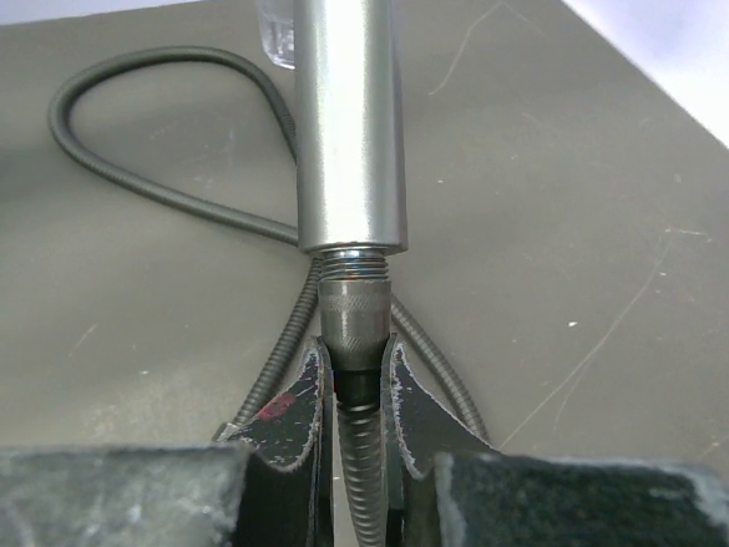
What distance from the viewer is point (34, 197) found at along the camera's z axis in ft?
1.288

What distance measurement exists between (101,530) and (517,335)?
1.164 feet

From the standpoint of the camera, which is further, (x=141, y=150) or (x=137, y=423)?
(x=141, y=150)

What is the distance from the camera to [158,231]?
0.384 meters

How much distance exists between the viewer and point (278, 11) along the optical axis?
0.474m

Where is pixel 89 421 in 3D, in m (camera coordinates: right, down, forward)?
(-0.169, 0.091, 0.299)

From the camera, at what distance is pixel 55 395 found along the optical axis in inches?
12.05

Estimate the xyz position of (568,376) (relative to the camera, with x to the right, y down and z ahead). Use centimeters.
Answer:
(14.6, 7.4, 34.3)

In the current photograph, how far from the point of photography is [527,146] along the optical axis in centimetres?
47.9

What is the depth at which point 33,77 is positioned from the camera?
47.2cm

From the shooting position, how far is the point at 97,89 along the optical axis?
1.544 ft

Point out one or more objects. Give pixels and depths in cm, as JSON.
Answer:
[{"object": "handle", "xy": [349, 121], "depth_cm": 13.8}]

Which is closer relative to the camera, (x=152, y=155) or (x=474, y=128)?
(x=152, y=155)

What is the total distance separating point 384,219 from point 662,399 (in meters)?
0.308

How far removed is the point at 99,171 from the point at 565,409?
40.3 cm

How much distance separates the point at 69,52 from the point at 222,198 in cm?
25.7

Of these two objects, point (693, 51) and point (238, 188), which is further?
point (693, 51)

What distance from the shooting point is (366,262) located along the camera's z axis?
0.136 metres
